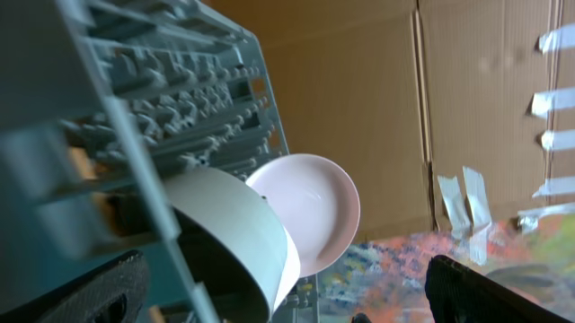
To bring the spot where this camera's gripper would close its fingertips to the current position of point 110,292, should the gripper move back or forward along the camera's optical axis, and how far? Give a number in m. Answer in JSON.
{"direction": "back", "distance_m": 0.020}

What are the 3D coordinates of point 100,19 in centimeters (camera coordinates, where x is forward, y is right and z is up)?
(19.5, -12.7, 9.7)

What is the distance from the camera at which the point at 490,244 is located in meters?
0.868

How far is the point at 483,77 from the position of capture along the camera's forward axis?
2.302ft

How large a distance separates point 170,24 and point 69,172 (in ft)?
0.613

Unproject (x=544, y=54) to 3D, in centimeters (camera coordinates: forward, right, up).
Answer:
(67.8, 60.1, 25.5)

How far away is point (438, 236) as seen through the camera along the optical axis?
2.839 feet

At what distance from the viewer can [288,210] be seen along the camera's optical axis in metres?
0.431

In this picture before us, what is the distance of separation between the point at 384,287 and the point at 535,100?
26.58 inches

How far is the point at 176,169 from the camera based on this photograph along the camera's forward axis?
0.983ft

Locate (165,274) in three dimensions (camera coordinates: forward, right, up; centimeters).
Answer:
(13.9, -5.9, -5.4)

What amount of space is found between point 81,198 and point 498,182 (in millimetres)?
945

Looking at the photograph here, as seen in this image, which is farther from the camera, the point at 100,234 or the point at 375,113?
the point at 375,113

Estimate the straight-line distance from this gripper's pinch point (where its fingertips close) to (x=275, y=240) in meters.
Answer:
0.182

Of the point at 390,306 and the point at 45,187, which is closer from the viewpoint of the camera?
the point at 45,187

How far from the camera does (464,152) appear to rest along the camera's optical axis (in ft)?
2.522

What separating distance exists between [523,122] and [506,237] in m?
0.349

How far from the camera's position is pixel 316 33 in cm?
68.5

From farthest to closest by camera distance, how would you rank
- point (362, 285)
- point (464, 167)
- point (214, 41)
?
point (362, 285) > point (464, 167) > point (214, 41)

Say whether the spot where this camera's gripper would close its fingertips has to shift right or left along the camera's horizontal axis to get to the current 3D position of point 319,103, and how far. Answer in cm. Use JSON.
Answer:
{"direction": "right", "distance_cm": 7.9}

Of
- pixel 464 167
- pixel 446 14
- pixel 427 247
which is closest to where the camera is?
pixel 446 14

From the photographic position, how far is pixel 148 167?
0.132 meters

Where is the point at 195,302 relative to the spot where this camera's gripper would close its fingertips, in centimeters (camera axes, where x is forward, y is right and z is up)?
(4.9, -4.5, -3.6)

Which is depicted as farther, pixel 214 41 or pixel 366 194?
pixel 366 194

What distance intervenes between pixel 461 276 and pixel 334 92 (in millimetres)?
688

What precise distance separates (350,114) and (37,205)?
27.19 inches

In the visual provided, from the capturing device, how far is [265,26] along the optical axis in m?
0.685
